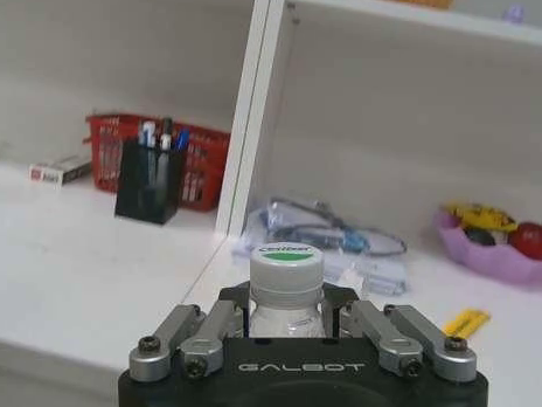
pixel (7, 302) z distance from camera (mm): 387
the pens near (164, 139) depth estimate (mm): 661
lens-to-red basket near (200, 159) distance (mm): 691
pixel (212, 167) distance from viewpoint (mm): 697
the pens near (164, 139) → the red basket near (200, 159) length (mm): 63
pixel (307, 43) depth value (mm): 812
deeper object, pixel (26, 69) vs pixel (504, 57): pixel (26, 69)
